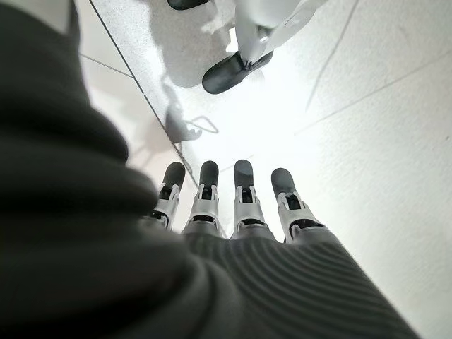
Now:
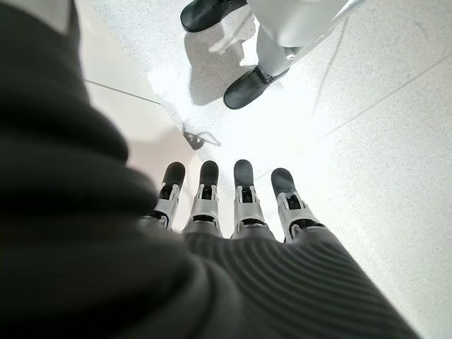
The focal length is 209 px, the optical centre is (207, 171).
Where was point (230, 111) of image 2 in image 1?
[209, 96]
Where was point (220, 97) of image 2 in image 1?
[199, 80]
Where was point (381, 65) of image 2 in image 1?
[360, 66]
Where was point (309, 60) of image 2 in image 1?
[291, 52]
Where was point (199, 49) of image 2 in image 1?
[182, 25]
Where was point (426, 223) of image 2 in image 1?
[385, 225]
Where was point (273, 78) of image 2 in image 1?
[252, 64]
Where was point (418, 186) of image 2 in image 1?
[381, 189]
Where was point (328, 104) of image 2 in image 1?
[304, 99]
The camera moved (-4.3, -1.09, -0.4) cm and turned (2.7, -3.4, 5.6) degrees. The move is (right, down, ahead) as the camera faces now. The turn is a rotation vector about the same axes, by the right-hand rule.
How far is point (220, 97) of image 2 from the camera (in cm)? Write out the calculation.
Same point in image 1: (199, 80)
Lens distortion: small
Without the rotation = (199, 80) rotated by (-2.7, 3.4, -5.6) degrees = (203, 92)
Shift in x = 203 - 220 = -17 px
Pixels from centre = 203 - 207 = -4 px
Depth = (focal length · move right - pixels from centre · move ahead) / shift = (209 · (-4.3) - (-4) · (-0.4)) / (-17) = (-898.7 - 1.6) / (-17) = -900.3 / (-17) = 53.0 cm
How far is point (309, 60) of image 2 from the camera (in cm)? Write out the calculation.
Same point in image 1: (291, 52)
Lens distortion: small
Without the rotation = (291, 52) rotated by (-2.7, 3.4, -5.6) degrees = (292, 54)
Shift in x = 292 - 309 = -17 px
Pixels from centre = 292 - 207 = 85 px
Depth = (focal length · move right - pixels from centre · move ahead) / shift = (209 · (-4.3) - 85 · (-0.4)) / (-17) = (-898.7 - (-34)) / (-17) = -864.7 / (-17) = 50.9 cm
